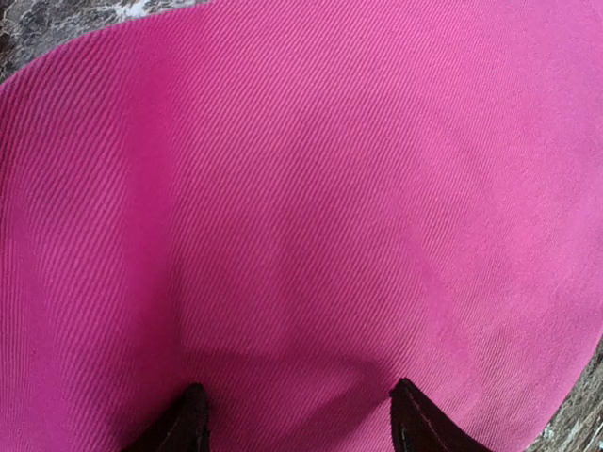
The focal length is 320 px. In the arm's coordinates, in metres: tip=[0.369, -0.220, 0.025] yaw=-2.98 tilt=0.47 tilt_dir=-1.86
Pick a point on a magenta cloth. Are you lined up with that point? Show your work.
Magenta cloth: pixel (292, 206)
Where the gripper would land: (299, 395)
Error right in the picture ≈ 0.000 m
Error up in the picture ≈ 0.061 m
Picture right, in the arm's axes = (cos(yaw), sin(yaw)) = (cos(-2.98), sin(-2.98)) = (-0.987, -0.161)
Picture up, in the arm's axes = (-sin(yaw), cos(yaw)) = (0.161, -0.987)
Move = error right · picture right + error up · picture up = 0.000 · (-0.987, -0.161) + 0.061 · (0.161, -0.987) = (0.010, -0.060) m
New position = tip + move = (0.369, -0.220) + (0.010, -0.060) = (0.379, -0.280) m
Distance to move = √(0.010² + (-0.060)²) = 0.061 m
Lined up (within 0.02 m)? 0.061 ≥ 0.02, so no
